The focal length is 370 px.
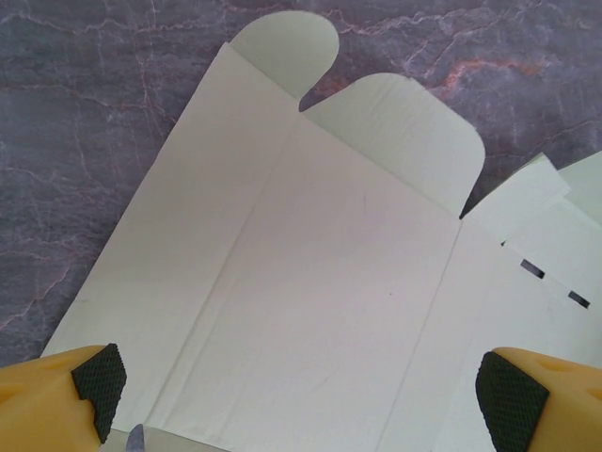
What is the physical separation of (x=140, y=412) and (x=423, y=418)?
0.445ft

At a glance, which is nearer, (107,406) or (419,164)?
(107,406)

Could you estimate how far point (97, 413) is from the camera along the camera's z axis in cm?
8.4

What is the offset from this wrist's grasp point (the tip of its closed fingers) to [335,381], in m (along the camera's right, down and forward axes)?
(0.016, 0.036, 0.074)

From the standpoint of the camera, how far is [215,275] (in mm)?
147

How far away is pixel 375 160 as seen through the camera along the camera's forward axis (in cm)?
17.8

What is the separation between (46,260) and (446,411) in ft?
0.647

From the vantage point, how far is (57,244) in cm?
12.6

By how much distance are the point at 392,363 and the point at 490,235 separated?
92 millimetres

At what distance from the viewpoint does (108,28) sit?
13.3cm

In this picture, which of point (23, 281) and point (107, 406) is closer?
point (107, 406)

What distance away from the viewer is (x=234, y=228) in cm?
15.1

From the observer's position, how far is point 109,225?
133 millimetres

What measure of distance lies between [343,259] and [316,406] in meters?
0.066

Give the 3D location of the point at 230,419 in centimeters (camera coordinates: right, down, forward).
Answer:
(-2.6, 7.8, 14.9)

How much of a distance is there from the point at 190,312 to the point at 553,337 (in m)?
0.220

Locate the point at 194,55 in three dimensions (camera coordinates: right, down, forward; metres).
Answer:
(-0.040, -0.068, 0.145)

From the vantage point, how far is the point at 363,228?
174mm

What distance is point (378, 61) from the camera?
18.0 centimetres

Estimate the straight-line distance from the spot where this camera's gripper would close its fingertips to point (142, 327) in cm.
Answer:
7.2

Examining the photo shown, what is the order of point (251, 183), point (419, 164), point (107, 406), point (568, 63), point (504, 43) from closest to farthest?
point (107, 406)
point (251, 183)
point (419, 164)
point (504, 43)
point (568, 63)

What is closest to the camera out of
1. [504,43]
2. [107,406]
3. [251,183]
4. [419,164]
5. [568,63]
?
[107,406]

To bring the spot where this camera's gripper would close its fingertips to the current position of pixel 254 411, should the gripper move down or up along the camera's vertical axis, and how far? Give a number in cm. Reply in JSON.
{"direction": "down", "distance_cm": 4.2}

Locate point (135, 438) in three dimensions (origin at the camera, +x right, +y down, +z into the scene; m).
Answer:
(-0.059, 0.078, 0.135)

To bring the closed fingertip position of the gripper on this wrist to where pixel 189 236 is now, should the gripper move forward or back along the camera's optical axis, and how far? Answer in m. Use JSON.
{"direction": "forward", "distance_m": 0.050}

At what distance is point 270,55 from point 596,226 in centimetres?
24.3

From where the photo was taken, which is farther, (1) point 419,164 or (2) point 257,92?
(1) point 419,164
